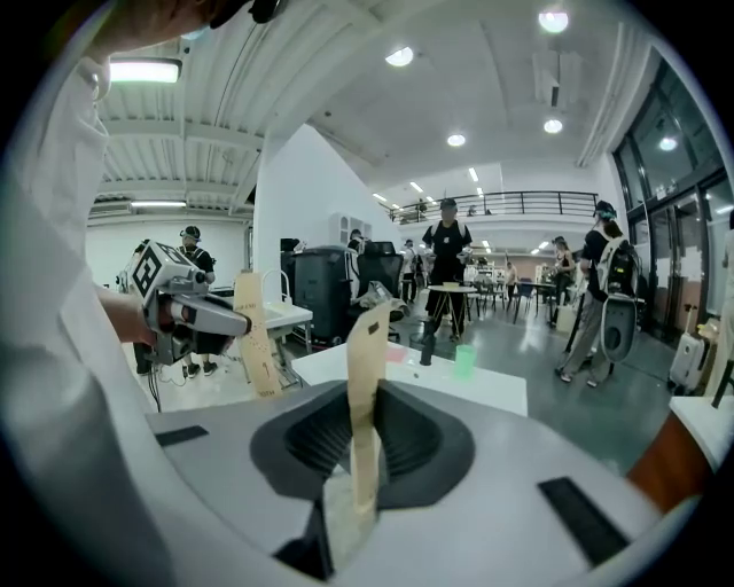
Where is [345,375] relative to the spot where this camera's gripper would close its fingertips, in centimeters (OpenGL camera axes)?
(-7.2, -21.7, -43.9)

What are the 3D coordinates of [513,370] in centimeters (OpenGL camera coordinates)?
(130.9, -69.1, -122.8)

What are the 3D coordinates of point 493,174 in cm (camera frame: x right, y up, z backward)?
(480.4, 465.4, -500.8)

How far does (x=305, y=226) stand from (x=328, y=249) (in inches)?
53.96

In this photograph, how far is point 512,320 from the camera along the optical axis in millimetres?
2655

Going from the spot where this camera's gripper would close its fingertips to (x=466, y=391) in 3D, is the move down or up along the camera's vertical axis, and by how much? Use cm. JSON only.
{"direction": "down", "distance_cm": 23.9}

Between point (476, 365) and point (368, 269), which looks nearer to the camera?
point (476, 365)

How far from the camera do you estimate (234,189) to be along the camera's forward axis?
2.652 meters

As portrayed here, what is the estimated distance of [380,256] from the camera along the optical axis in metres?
1.887

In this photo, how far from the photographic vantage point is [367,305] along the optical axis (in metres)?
1.693

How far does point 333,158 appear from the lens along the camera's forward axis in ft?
9.479

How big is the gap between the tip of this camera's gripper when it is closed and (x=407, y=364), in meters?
0.565

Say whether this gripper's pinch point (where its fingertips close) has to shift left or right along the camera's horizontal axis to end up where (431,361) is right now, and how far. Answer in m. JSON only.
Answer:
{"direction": "right", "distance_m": 0.245}

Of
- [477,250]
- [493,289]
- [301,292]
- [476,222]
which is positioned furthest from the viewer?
[477,250]

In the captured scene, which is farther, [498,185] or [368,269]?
[498,185]

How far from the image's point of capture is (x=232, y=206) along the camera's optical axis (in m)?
3.044

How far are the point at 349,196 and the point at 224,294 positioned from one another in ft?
9.611

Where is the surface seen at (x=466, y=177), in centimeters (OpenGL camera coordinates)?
(394.0, 480.9, -568.3)

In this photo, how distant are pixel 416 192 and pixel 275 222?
7.373m

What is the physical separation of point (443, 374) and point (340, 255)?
4.786ft

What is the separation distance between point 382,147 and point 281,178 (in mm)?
5777

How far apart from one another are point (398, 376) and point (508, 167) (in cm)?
761.4

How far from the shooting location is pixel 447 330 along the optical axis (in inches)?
90.04

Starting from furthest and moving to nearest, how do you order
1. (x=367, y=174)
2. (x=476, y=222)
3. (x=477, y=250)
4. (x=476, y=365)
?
(x=367, y=174)
(x=477, y=250)
(x=476, y=222)
(x=476, y=365)

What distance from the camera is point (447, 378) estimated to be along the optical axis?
512mm

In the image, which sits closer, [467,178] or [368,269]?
[368,269]

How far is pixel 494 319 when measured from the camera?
9.076 feet
